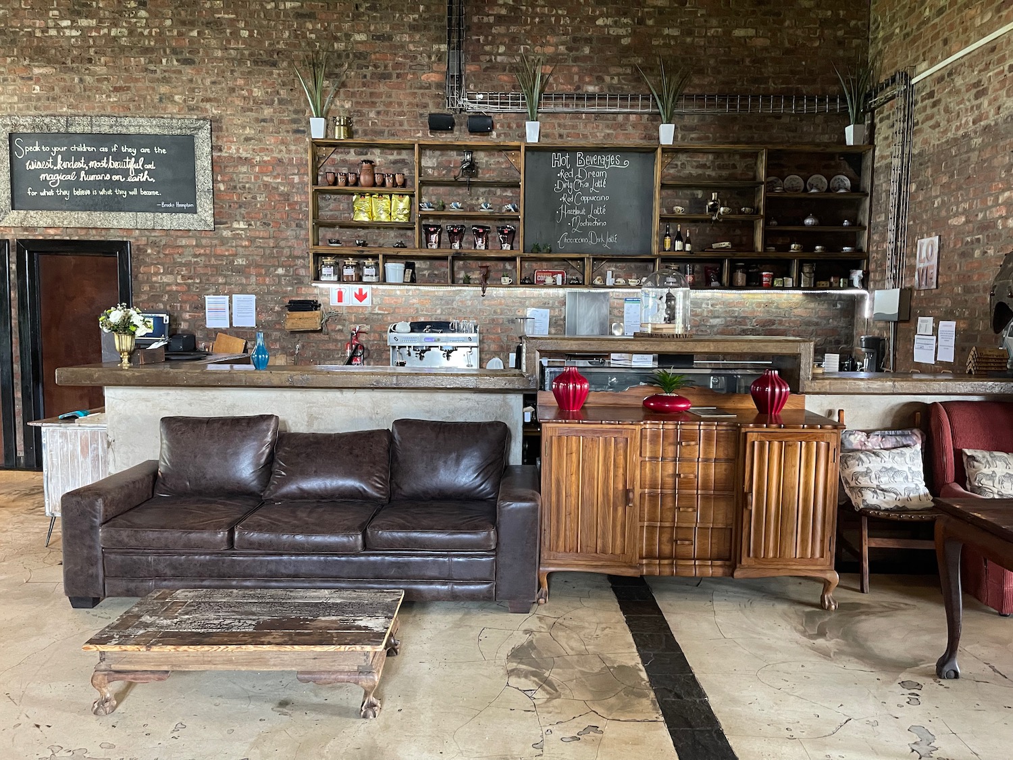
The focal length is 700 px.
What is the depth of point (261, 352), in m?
4.781
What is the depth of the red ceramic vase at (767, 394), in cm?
378.1
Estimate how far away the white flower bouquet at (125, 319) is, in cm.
425.8
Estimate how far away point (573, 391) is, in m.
3.721
